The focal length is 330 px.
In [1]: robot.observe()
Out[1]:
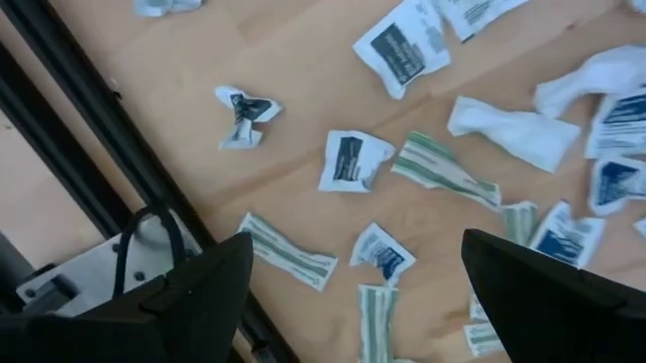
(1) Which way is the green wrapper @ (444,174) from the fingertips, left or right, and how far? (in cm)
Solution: 7.8 centimetres right.
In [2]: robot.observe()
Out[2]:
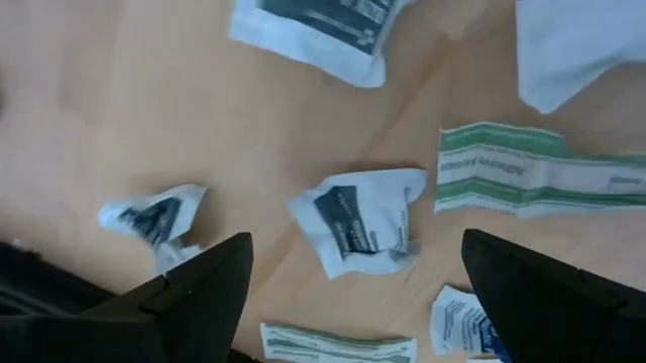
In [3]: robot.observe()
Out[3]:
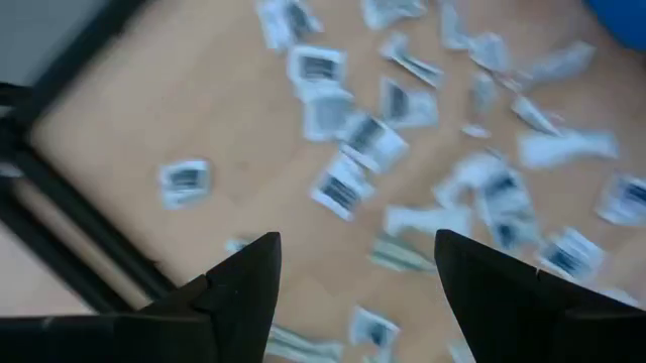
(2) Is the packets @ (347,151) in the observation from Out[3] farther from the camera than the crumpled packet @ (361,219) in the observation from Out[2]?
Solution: Yes.
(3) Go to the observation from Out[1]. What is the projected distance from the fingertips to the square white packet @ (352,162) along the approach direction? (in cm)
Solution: 14.3 centimetres.
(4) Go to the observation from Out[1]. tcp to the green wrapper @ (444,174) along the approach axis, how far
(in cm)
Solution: 13.5 centimetres.
